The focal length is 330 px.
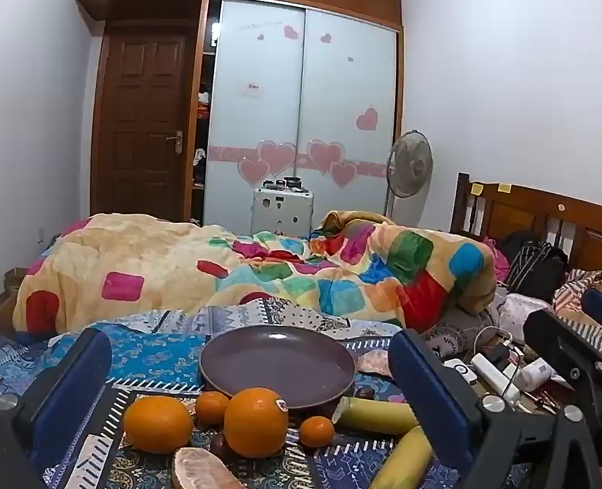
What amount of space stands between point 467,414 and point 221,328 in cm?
58.7

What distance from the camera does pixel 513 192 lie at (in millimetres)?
1390

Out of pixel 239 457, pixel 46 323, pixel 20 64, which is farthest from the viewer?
pixel 20 64

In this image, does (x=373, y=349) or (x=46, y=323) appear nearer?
(x=373, y=349)

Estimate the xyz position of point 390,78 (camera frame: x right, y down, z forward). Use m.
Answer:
(0.742, -1.273, 2.320)

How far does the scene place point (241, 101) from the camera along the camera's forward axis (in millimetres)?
2110

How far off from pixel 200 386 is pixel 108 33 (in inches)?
122.86

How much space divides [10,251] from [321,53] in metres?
2.425

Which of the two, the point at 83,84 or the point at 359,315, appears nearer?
the point at 359,315

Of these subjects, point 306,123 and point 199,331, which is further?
point 306,123

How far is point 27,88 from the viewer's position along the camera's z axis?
50.57 inches

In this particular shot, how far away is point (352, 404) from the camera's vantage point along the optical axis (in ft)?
1.030

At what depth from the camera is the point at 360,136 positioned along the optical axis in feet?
7.770

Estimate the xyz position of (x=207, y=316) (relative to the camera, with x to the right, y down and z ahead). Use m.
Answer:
(-0.176, 0.139, 0.613)

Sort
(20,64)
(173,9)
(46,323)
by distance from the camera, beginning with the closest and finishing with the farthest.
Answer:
(46,323)
(20,64)
(173,9)

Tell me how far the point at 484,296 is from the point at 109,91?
9.753 feet

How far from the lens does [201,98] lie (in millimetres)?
2093

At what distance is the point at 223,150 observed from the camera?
216.2cm

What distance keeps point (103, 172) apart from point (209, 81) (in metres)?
1.246

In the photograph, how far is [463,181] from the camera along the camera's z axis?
5.704 ft

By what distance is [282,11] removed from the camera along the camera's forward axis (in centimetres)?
199.2

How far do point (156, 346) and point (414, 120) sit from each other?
235.9cm

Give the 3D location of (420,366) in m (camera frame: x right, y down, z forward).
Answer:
(0.037, 0.037, 0.093)
